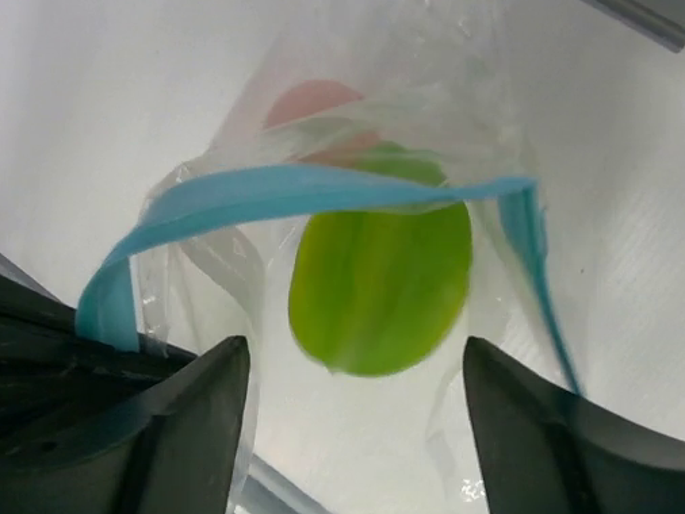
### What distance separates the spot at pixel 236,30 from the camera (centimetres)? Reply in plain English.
The estimated depth of the spot at pixel 236,30 from the camera is 30.6 cm.

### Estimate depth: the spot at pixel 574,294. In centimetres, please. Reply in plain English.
From the lens, the spot at pixel 574,294 is about 25.5 cm away.

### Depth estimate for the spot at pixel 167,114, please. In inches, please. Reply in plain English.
Relative to the camera, the spot at pixel 167,114 sits at a depth of 13.2 in.

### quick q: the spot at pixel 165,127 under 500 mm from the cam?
yes

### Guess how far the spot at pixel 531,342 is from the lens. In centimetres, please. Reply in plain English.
The camera is separated from the spot at pixel 531,342 by 26.6 cm.

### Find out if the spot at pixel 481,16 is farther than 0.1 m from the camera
yes

